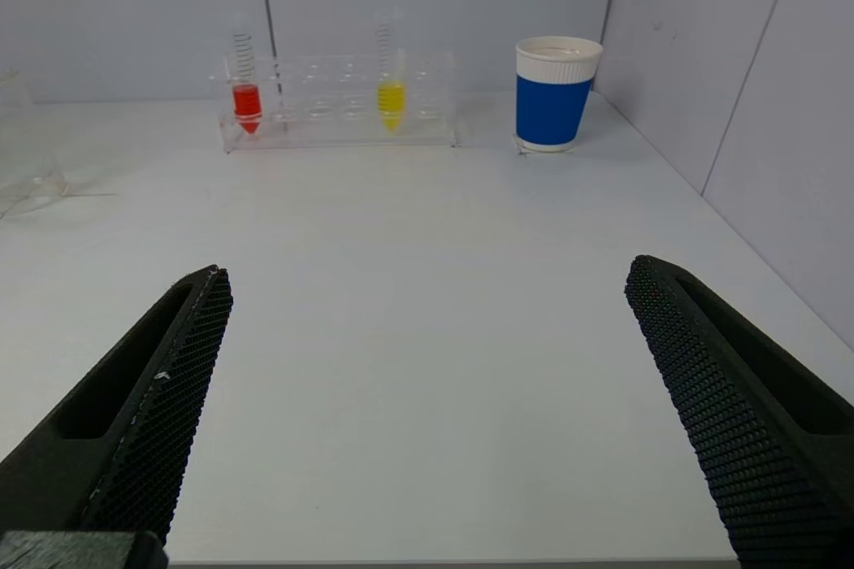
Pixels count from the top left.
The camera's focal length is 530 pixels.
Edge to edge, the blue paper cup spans 62 mm.
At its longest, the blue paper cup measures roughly 112 mm.
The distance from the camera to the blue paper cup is 491 mm.
